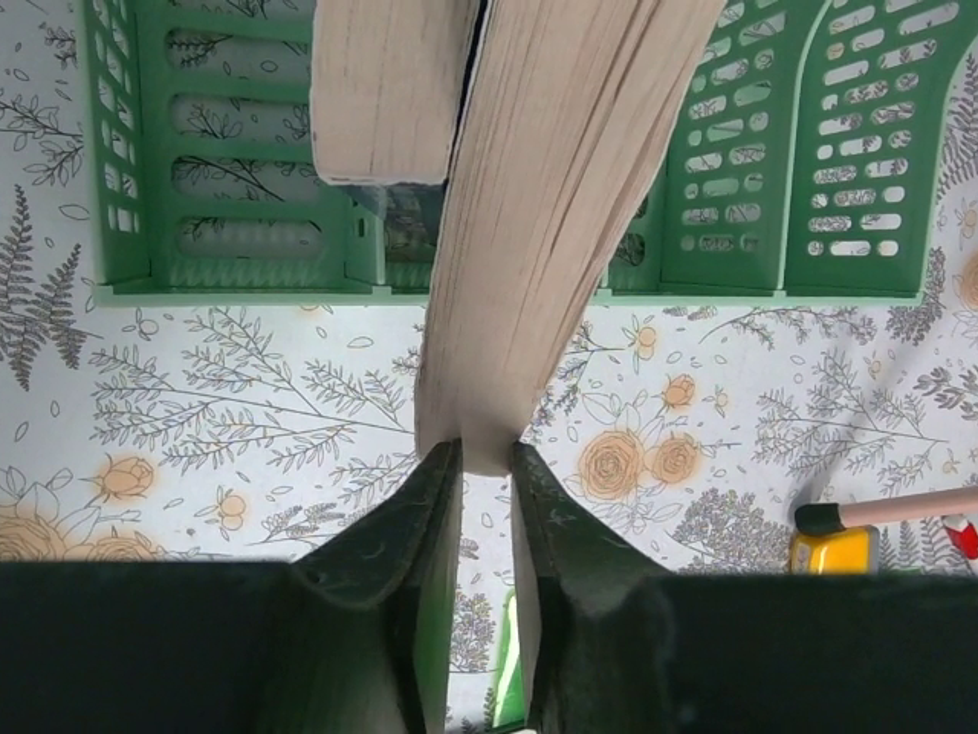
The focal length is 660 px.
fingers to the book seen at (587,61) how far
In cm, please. 9
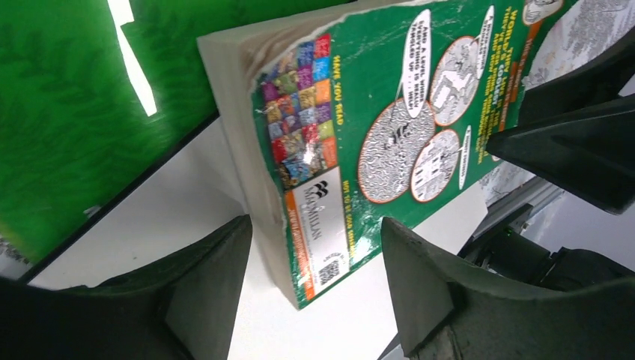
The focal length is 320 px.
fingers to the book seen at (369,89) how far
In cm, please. 6
